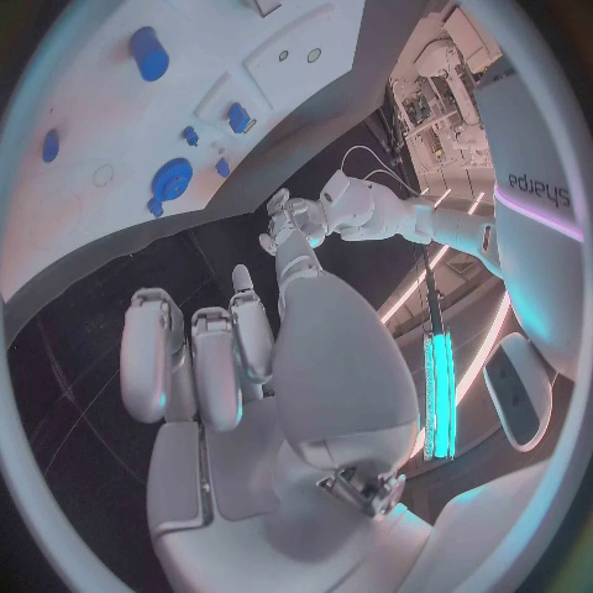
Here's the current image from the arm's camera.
the point at x=435, y=313 depth (from camera)	53 centimeters
the point at x=188, y=147 depth (from camera)	16 centimeters
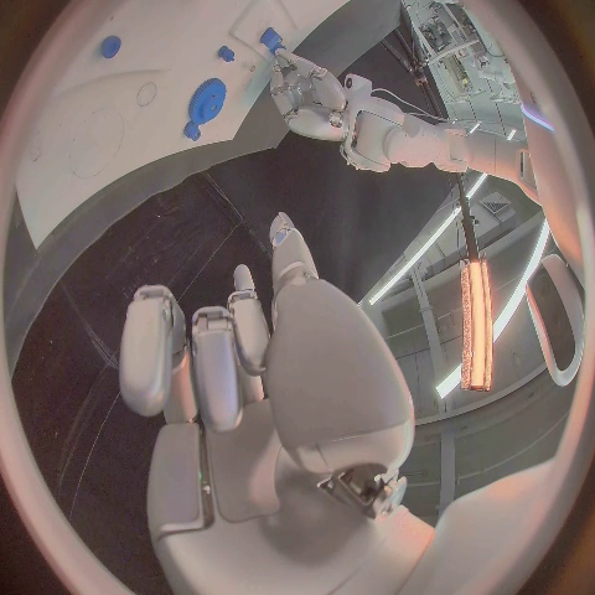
the point at x=242, y=226 depth (from camera)	88 centimeters
the point at x=430, y=320 depth (from camera)	191 centimeters
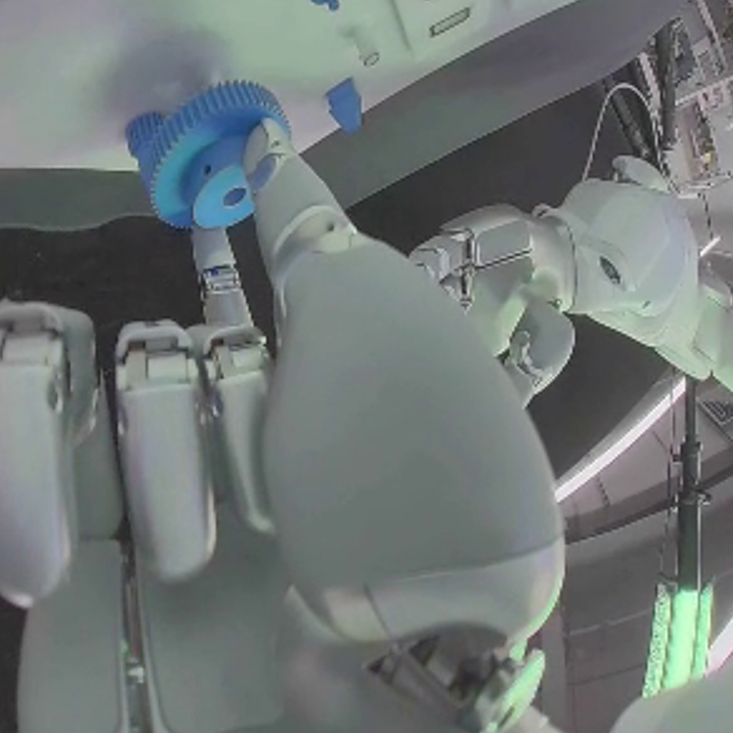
the point at x=561, y=13 depth (from camera)	18 centimeters
the point at x=586, y=352 depth (from camera)	113 centimeters
